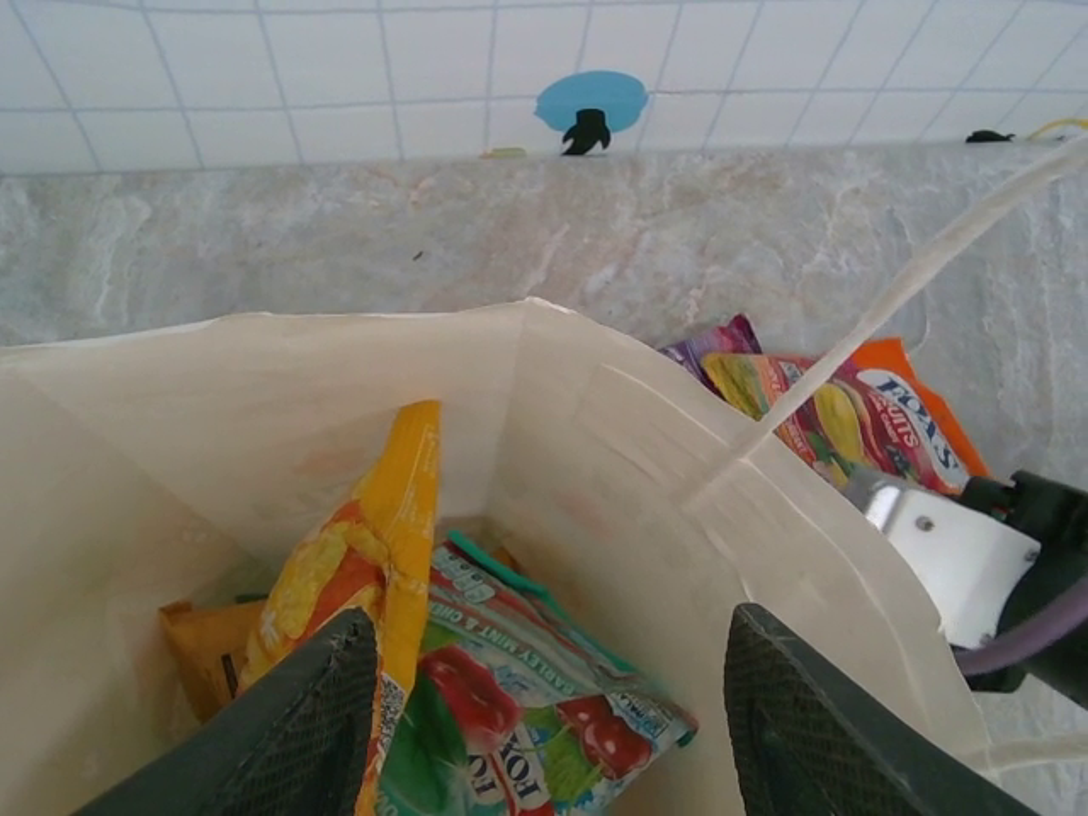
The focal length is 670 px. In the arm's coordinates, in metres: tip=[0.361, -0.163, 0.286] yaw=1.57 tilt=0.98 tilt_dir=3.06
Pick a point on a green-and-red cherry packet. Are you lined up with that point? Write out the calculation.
Green-and-red cherry packet: at (536, 697)
Where the gripper would land if lowered vertically: (501, 711)
Offset right in the picture ~ 0.012 m
Offset up in the picture ~ 0.004 m
Picture right, in the arm's axes = (cos(yaw), sin(yaw)) = (cos(1.57), sin(1.57)) = (0.001, 1.000)
Picture up, in the arm's axes = (-sin(yaw), cos(yaw)) = (-1.000, 0.001)
Move = offset right * picture right + offset up * picture up = 0.012 * (0.001, 1.000) + 0.004 * (-1.000, 0.001) = (-0.004, 0.012) m
Goal = tip + move = (0.361, -0.163) + (-0.004, 0.012) = (0.357, -0.151) m
Length of the move = sqrt((-0.004)**2 + 0.012**2) = 0.013 m
Lined up (within 0.02 m)? 0.013 < 0.02, so yes
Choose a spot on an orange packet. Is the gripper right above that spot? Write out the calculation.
Orange packet: at (201, 646)
Where the gripper would land if lowered vertically: (501, 711)
Offset right in the picture ~ -0.112 m
Offset up in the picture ~ 0.024 m
Picture right, in the arm's axes = (cos(yaw), sin(yaw)) = (cos(1.57), sin(1.57)) = (0.001, 1.000)
Picture up, in the arm's axes = (-sin(yaw), cos(yaw)) = (-1.000, 0.001)
Move = offset right * picture right + offset up * picture up = -0.112 * (0.001, 1.000) + 0.024 * (-1.000, 0.001) = (-0.024, -0.112) m
Goal = tip + move = (0.361, -0.163) + (-0.024, -0.112) = (0.337, -0.275) m
Length of the move = sqrt((-0.024)**2 + (-0.112)**2) = 0.115 m
Lined up (within 0.02 m)? 0.115 >= 0.02, so no
